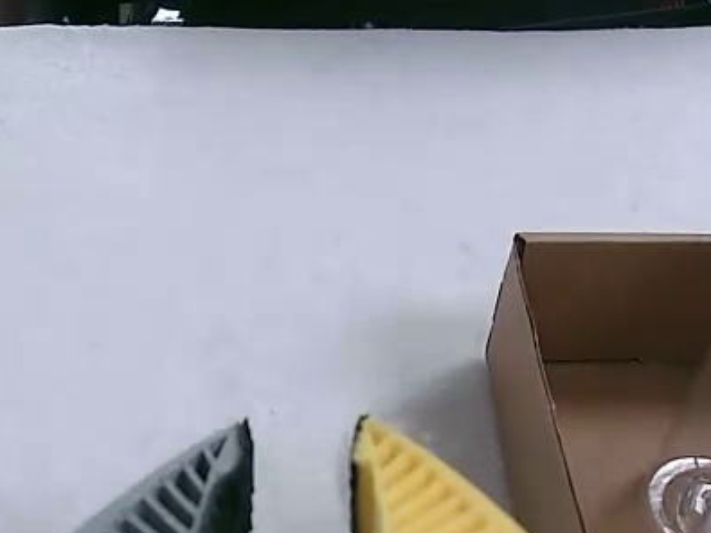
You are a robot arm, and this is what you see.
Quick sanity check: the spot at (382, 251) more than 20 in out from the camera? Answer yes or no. no
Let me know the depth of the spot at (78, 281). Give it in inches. 11.6
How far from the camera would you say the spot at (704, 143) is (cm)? 37.0
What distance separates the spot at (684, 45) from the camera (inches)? 17.2
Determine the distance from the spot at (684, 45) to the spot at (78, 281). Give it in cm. 33.2
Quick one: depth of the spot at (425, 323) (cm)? 28.6
